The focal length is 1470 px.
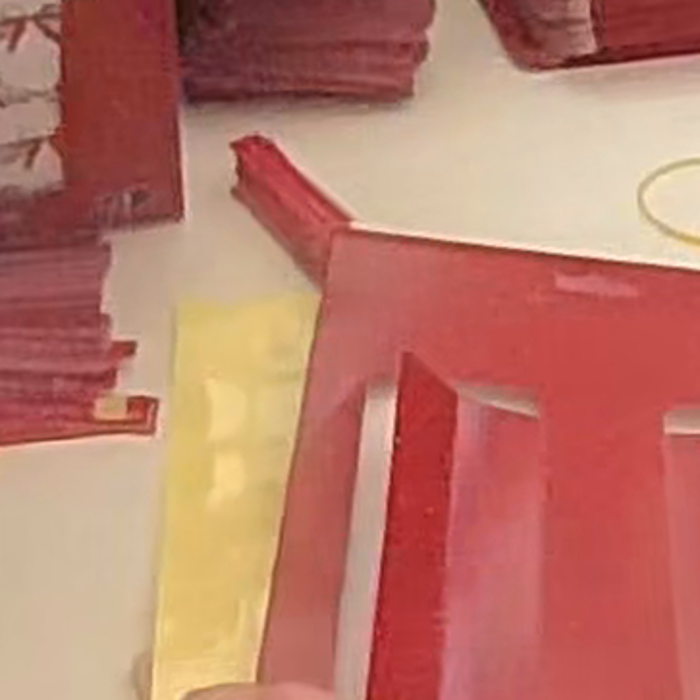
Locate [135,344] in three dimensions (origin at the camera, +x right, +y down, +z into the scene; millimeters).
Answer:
(-75, -2, 516)

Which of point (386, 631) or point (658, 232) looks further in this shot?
point (658, 232)

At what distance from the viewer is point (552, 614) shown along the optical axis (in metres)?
0.435

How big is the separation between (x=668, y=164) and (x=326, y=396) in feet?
0.656

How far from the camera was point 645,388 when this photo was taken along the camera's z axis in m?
0.496

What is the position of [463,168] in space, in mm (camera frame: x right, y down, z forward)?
(45, -72, 582)

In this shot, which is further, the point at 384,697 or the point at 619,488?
the point at 619,488

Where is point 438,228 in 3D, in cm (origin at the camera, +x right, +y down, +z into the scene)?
(3.4, -4.6, 55.5)

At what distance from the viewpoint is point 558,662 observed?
42.5 cm

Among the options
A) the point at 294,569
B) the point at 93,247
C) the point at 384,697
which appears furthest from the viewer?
the point at 93,247

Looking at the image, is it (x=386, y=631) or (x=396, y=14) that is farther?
(x=396, y=14)

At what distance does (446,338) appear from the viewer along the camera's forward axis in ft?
1.666

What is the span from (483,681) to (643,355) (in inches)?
5.63

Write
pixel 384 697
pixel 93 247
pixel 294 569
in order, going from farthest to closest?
pixel 93 247 → pixel 294 569 → pixel 384 697

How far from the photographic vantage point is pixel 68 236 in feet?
1.806

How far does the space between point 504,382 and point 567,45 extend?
0.657 feet

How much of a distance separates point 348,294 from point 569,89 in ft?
0.567

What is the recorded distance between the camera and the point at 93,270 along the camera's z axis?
0.540 metres

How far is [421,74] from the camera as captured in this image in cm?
62.4

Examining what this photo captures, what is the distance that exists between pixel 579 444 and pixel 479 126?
176 mm

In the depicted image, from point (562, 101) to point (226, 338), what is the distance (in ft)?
0.652

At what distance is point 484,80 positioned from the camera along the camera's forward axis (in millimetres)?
631

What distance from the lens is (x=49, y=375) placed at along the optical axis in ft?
1.658
